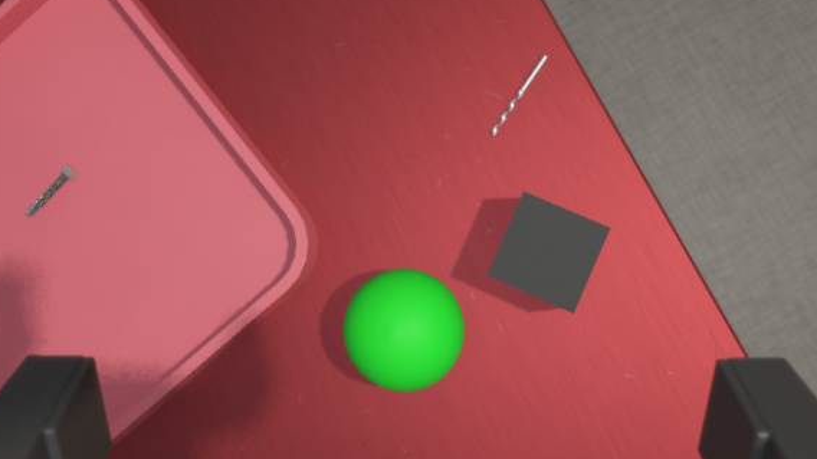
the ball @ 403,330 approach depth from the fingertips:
24 centimeters.
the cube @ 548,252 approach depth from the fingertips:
26 centimeters.
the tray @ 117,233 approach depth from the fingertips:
34 centimeters.
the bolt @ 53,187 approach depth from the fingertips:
36 centimeters.
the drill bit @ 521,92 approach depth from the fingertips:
35 centimeters.
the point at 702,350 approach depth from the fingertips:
26 centimeters.
